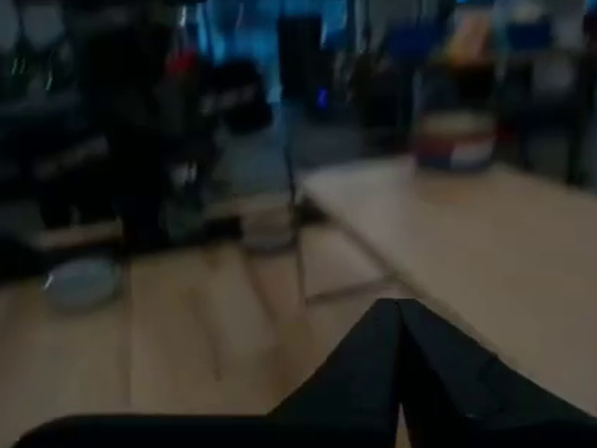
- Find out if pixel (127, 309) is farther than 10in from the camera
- Yes
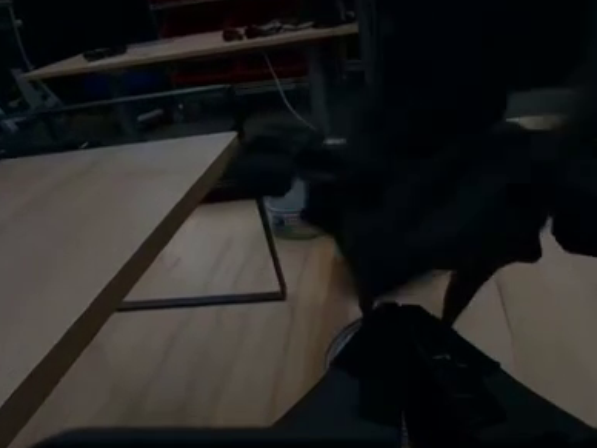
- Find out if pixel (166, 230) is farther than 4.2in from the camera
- Yes
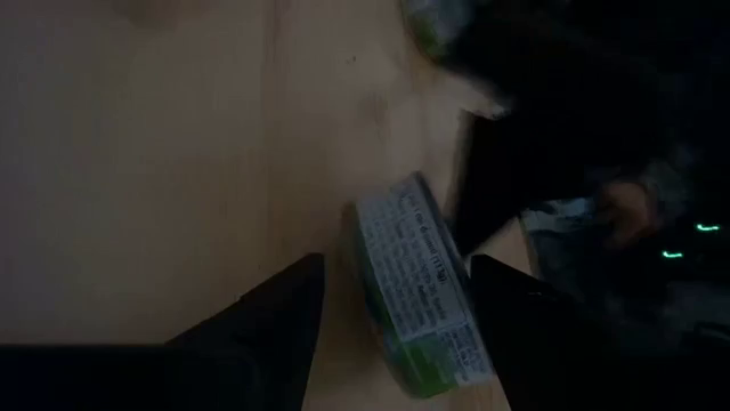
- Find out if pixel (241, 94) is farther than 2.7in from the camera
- Yes
